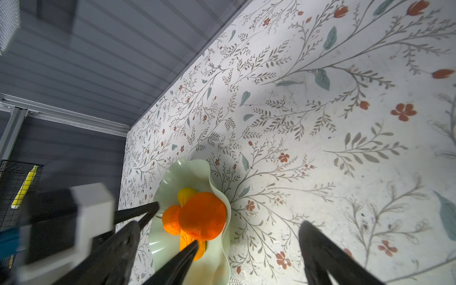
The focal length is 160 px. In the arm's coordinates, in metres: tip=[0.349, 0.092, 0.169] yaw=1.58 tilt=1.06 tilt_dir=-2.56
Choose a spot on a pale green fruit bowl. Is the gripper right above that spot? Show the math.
Pale green fruit bowl: pixel (186, 174)
Going straight down, the gripper lands at: (305, 215)
Gap right in the image ≈ -0.202 m
Gap up in the image ≈ 0.066 m
Image right, in the arm's axes = (cos(yaw), sin(yaw)) = (cos(1.58), sin(1.58)) = (-0.009, 1.000)
Image up, in the arm's axes = (-sin(yaw), cos(yaw)) = (-1.000, -0.009)
Move = gap right × image right + gap up × image up = -0.202 × (-0.009, 1.000) + 0.066 × (-1.000, -0.009) = (-0.064, -0.203) m
New position = tip + move = (0.349, 0.092) + (-0.064, -0.203) = (0.285, -0.111) m
Length of the move = √((-0.064)² + (-0.203)²) = 0.213 m
Lined up (within 0.02 m)? 0.213 ≥ 0.02, so no
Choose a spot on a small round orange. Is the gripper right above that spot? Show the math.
Small round orange: pixel (170, 218)
Going straight down, the gripper lands at: (305, 215)
Gap right in the image ≈ -0.231 m
Gap up in the image ≈ -0.010 m
Image right, in the arm's axes = (cos(yaw), sin(yaw)) = (cos(1.58), sin(1.58)) = (-0.009, 1.000)
Image up, in the arm's axes = (-sin(yaw), cos(yaw)) = (-1.000, -0.009)
Move = gap right × image right + gap up × image up = -0.231 × (-0.009, 1.000) + (-0.010) × (-1.000, -0.009) = (0.012, -0.231) m
New position = tip + move = (0.349, 0.092) + (0.012, -0.231) = (0.361, -0.139) m
Length of the move = √(0.012² + (-0.231)²) = 0.231 m
Lined up (within 0.02 m)? 0.231 ≥ 0.02, so no
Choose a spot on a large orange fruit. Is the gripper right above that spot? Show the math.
Large orange fruit: pixel (203, 212)
Going straight down, the gripper lands at: (305, 215)
Gap right in the image ≈ -0.130 m
Gap up in the image ≈ 0.002 m
Image right, in the arm's axes = (cos(yaw), sin(yaw)) = (cos(1.58), sin(1.58)) = (-0.009, 1.000)
Image up, in the arm's axes = (-sin(yaw), cos(yaw)) = (-1.000, -0.009)
Move = gap right × image right + gap up × image up = -0.130 × (-0.009, 1.000) + 0.002 × (-1.000, -0.009) = (-0.001, -0.130) m
New position = tip + move = (0.349, 0.092) + (-0.001, -0.130) = (0.348, -0.038) m
Length of the move = √((-0.001)² + (-0.130)²) = 0.130 m
Lined up (within 0.02 m)? 0.130 ≥ 0.02, so no
